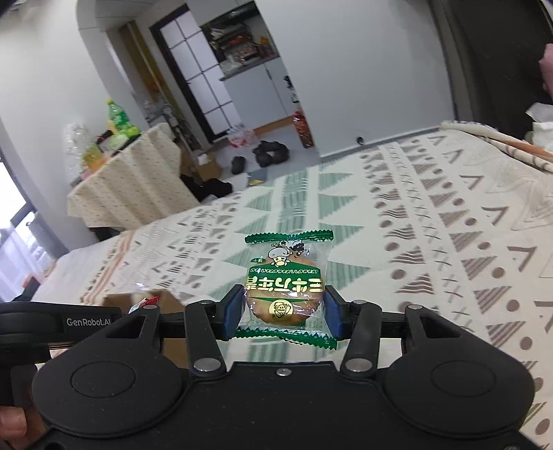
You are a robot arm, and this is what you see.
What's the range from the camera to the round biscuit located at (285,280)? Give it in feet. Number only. 0.4
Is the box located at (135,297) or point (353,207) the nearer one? box located at (135,297)
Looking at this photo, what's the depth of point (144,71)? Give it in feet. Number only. 8.2
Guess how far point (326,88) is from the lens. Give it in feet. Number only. 4.1
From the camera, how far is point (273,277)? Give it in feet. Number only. 0.4
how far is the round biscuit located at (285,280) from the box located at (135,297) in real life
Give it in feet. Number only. 0.7
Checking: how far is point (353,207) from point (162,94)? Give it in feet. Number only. 10.7
